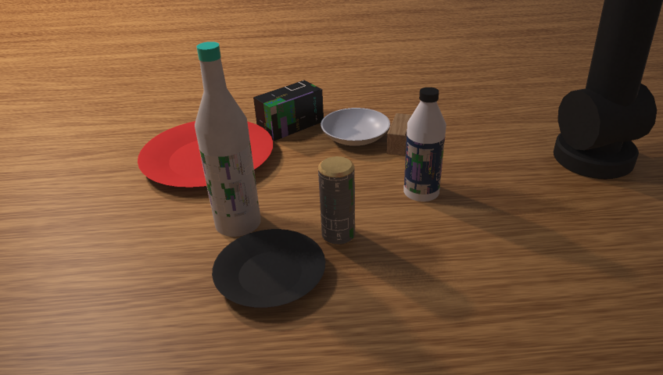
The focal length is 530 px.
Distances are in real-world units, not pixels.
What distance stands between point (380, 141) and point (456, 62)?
0.473 meters

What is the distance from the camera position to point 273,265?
2.560 ft

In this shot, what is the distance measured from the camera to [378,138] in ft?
3.417

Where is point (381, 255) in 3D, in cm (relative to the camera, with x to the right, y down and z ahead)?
(7.6, 10.2, 79.7)

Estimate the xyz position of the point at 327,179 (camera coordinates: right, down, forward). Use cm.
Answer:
(-0.5, -1.2, 74.7)

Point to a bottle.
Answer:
[424, 148]

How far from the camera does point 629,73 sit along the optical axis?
86.0 centimetres

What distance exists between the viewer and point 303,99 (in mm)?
1094

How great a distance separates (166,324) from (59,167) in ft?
1.683

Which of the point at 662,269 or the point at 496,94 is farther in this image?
the point at 496,94

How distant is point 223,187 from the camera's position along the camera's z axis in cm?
78.9

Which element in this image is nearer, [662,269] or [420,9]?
[662,269]

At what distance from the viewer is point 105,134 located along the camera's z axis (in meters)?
1.142

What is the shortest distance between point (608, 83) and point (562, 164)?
0.547ft

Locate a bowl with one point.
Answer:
(355,126)

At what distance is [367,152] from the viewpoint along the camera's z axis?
1.044m

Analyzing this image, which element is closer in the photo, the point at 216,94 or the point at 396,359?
the point at 396,359

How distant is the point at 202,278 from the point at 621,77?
74.0 cm

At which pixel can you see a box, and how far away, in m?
(289, 108), 1.081 m

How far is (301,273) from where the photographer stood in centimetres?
76.5
